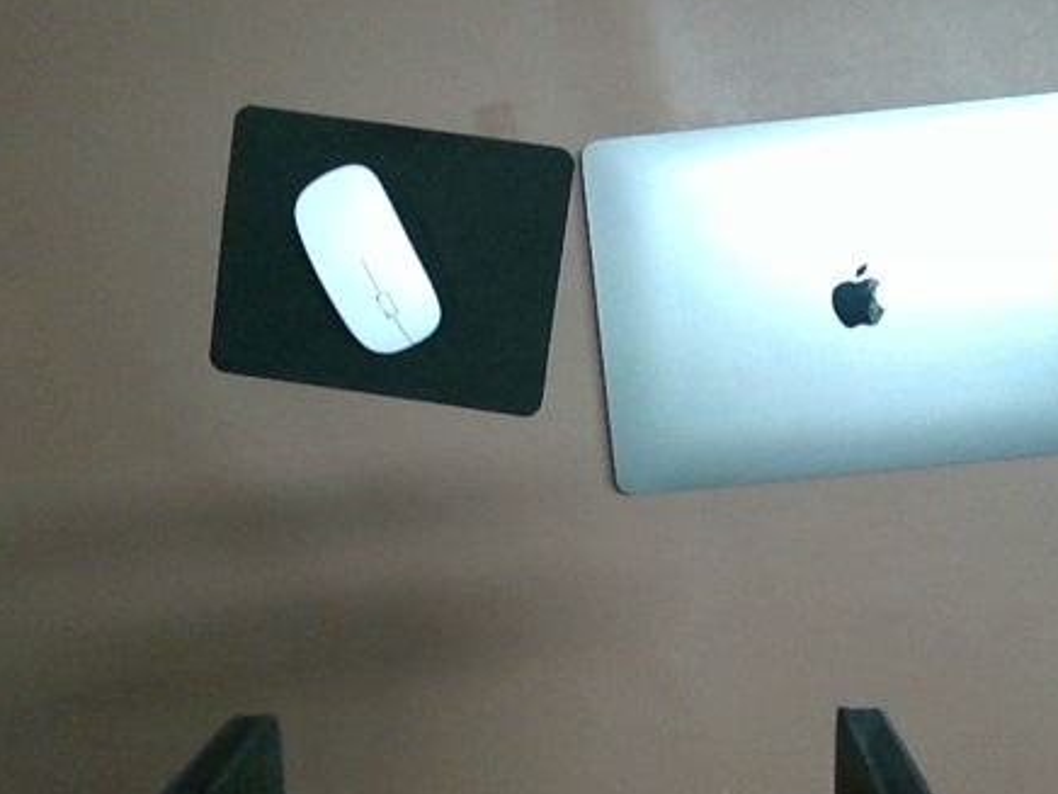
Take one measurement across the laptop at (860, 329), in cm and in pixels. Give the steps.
Actual size ~ 20.8 cm
Edges: (839, 117), (875, 470)
Size in the image = sqrt((875 - 839)**2 + (470 - 117)**2) = 355 px
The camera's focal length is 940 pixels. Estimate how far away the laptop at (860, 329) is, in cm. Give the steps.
Distance = focal length * actual size / size in the image = 940 * 20.8 / 355 = 55.1 cm
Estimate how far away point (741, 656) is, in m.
0.576
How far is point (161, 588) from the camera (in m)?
0.581
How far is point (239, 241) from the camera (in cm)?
56.0
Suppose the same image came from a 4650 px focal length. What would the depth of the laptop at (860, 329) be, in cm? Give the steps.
Distance = focal length * actual size / size in the image = 4650 * 20.8 / 355 = 272.5 cm
